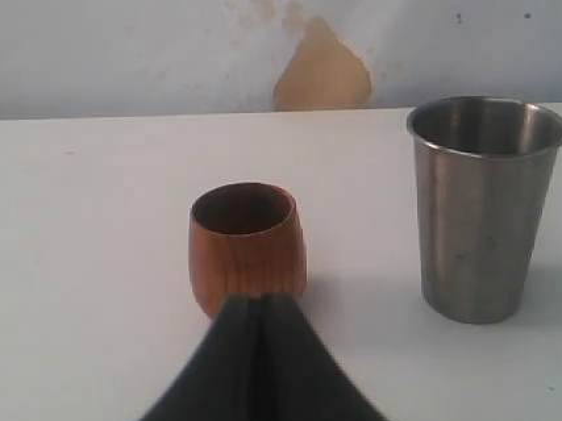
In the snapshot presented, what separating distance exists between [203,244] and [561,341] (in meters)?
0.218

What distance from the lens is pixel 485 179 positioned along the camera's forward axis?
35.4 cm

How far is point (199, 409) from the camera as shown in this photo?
0.079m

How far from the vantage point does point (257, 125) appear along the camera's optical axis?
0.738 meters

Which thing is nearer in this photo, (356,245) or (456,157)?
(456,157)

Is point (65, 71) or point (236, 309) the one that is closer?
point (236, 309)

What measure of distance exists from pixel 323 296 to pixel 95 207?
24.4cm

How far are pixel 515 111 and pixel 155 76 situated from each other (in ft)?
1.567

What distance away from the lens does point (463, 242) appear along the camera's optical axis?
384mm

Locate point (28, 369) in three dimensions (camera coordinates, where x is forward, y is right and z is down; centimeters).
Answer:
(39.9, -15.4, 9.6)

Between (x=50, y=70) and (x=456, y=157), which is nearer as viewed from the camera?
(x=456, y=157)

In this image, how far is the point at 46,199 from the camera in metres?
0.597

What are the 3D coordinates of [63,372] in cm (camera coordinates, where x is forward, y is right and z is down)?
(39.6, -13.1, 9.8)

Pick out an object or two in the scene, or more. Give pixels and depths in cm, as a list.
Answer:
- wooden cup (245,245): 38.5 cm
- tumbler (486,207): 36.4 cm

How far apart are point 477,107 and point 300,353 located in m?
0.370

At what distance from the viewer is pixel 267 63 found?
0.761 m

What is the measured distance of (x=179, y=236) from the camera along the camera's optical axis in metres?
0.528

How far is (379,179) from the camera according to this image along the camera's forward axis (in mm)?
601
